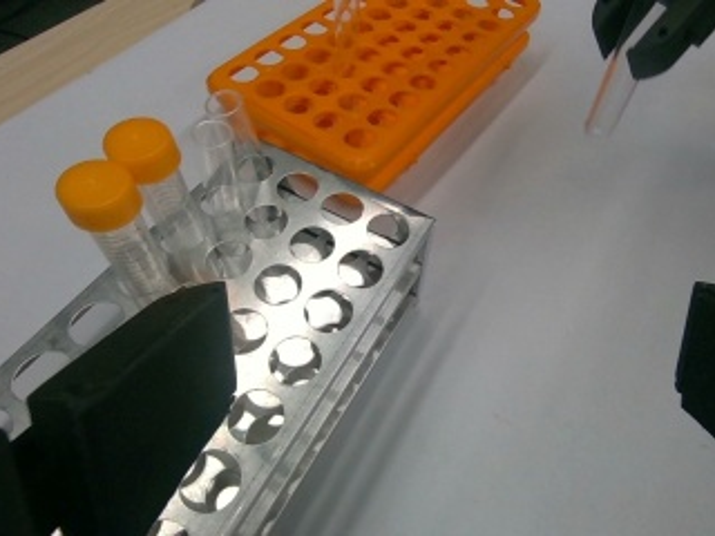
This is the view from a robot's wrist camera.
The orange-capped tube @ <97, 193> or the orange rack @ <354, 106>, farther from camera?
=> orange rack
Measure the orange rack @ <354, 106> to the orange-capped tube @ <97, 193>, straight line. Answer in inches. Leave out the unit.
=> 7.4
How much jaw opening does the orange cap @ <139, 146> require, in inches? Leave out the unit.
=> 0.9
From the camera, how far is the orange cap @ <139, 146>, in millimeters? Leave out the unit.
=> 154
